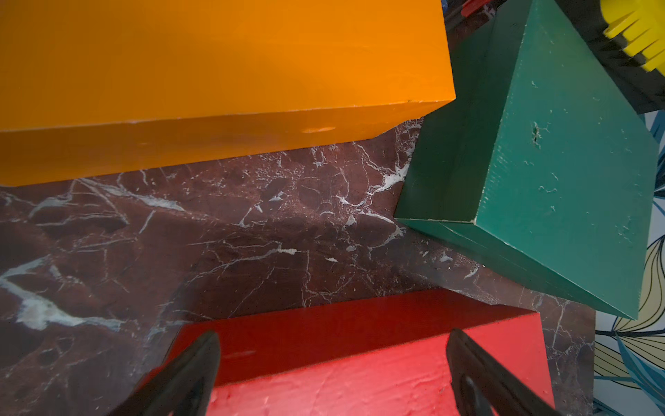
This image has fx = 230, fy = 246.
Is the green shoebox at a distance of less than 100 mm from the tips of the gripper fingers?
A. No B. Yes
A.
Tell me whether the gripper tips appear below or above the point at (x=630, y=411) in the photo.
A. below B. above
B.
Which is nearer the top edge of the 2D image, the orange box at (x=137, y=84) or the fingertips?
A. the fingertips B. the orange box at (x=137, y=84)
B.
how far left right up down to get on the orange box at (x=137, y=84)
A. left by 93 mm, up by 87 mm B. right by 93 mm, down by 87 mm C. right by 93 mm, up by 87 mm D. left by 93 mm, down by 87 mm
A.
